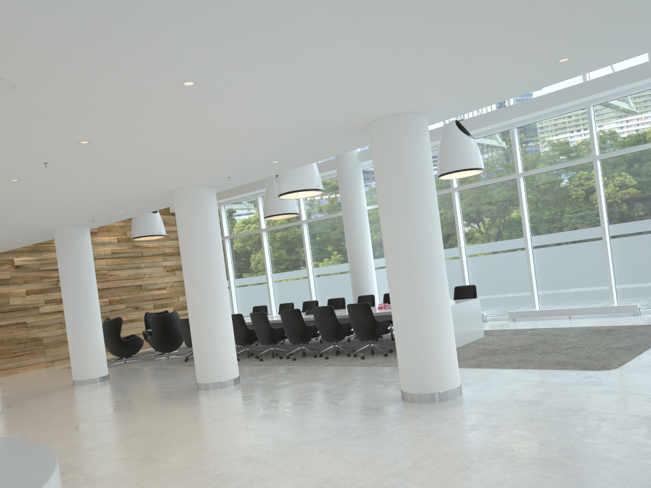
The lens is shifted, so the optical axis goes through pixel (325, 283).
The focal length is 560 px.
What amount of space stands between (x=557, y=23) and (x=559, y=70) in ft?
3.97

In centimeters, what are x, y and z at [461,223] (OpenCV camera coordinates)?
(325, -141, 1343)

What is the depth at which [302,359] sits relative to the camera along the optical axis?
414 inches

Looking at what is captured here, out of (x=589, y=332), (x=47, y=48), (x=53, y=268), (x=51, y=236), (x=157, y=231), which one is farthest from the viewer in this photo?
(x=53, y=268)

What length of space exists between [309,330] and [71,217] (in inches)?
185

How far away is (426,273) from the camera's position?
5998mm

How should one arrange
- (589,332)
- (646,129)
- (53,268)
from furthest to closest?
(53,268) > (646,129) > (589,332)

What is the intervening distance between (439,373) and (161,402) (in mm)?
4142

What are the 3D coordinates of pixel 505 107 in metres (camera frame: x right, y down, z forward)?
(3.81, -3.73, 11.93)

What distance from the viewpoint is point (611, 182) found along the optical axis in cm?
1119

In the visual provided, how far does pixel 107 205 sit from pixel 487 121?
26.3ft

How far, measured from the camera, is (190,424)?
21.1 feet

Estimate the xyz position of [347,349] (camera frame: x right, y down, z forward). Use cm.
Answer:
(43, 131, 1106)

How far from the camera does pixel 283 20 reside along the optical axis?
3546 millimetres

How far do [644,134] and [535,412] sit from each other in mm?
8020

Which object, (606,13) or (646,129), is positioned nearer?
(606,13)

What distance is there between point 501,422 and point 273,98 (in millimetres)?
3511

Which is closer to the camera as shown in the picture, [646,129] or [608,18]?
[608,18]

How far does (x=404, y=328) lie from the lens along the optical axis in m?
6.11

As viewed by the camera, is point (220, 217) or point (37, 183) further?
point (220, 217)

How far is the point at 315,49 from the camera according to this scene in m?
4.06

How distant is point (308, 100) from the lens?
5166 mm

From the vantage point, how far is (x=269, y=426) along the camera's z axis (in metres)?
5.89
